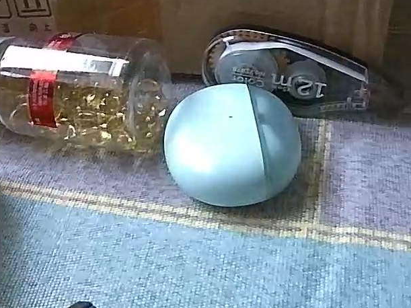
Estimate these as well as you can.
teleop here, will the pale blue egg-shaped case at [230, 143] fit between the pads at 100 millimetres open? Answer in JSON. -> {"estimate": true}
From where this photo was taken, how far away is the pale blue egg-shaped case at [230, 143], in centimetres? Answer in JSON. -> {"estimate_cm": 17.5}
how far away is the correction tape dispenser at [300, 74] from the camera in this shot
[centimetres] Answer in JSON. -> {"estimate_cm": 20.3}
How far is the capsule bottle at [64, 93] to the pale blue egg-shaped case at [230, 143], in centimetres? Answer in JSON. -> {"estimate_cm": 6.7}
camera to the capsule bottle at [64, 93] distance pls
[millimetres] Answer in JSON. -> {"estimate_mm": 176}
